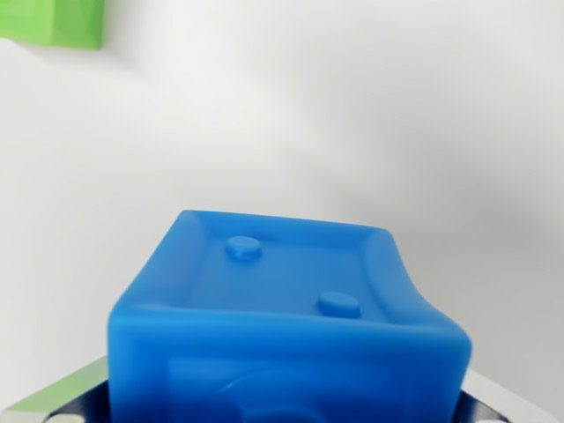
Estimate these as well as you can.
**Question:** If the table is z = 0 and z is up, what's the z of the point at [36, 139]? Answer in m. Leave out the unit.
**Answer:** 0.000

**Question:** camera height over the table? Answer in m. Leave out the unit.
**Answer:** 0.241

